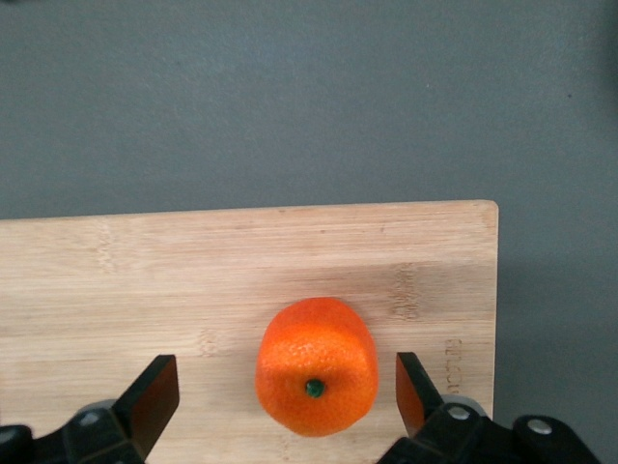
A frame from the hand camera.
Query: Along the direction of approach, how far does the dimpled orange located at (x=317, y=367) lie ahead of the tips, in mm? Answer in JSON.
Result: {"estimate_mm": 15}
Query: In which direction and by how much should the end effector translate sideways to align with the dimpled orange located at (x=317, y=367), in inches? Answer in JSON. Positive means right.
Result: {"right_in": 0.5}
